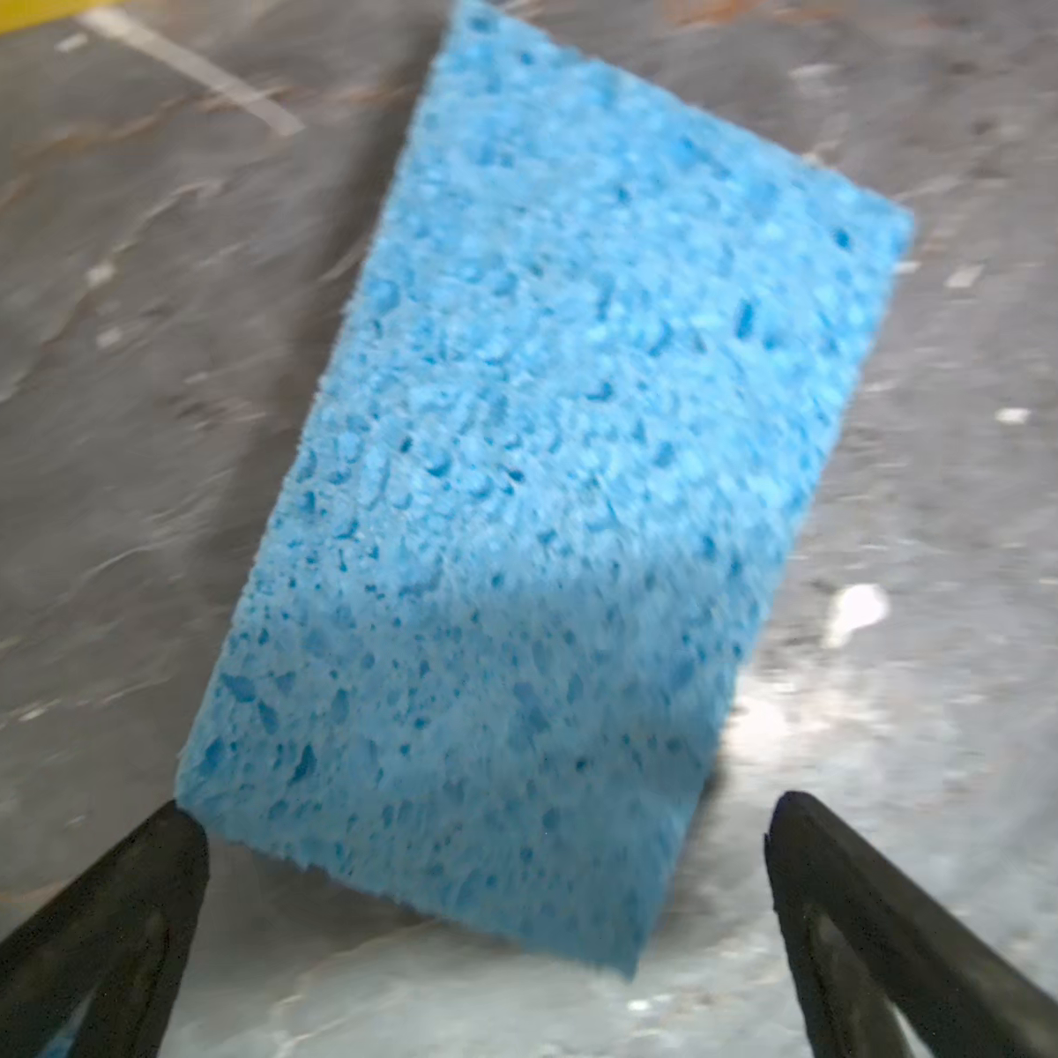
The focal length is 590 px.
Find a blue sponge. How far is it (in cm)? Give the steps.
Pixel: (617, 306)
Endpoints: (314, 406), (777, 578)
Apparent span = sqrt((777 - 314)^2 + (578 - 406)^2) = 494 px
True span: about 7.3 cm
Depth = focal length * true span / apparent span = 590 * 7.3 / 494 = 8.7 cm
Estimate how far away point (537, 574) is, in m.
0.087
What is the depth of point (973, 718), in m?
0.111
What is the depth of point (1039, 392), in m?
0.110
